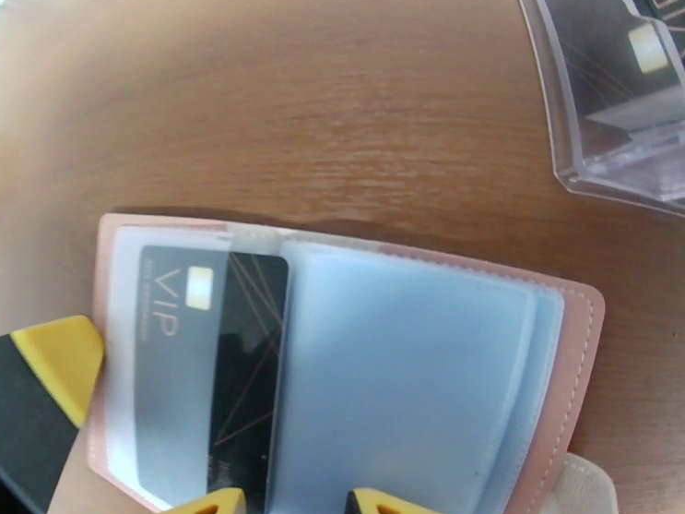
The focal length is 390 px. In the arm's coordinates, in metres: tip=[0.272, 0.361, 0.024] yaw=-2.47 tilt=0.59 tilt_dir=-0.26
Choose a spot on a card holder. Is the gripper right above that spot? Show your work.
Card holder: at (499, 332)
Going straight down, the gripper lands at: (330, 480)
Error right in the image ≈ 0.042 m
Error up in the image ≈ 0.041 m
Image right, in the arm's axes = (cos(yaw), sin(yaw)) = (cos(-2.47), sin(-2.47)) = (-0.783, -0.622)
Image up, in the arm's axes = (-sin(yaw), cos(yaw)) = (0.622, -0.783)
Move = error right · image right + error up · image up = 0.042 · (-0.783, -0.622) + 0.041 · (0.622, -0.783) = (-0.007, -0.058) m
New position = tip + move = (0.272, 0.361) + (-0.007, -0.058) = (0.265, 0.303) m
Distance to move = √((-0.007)² + (-0.058)²) = 0.058 m
Lined up (within 0.02 m)? 0.058 ≥ 0.02, so no
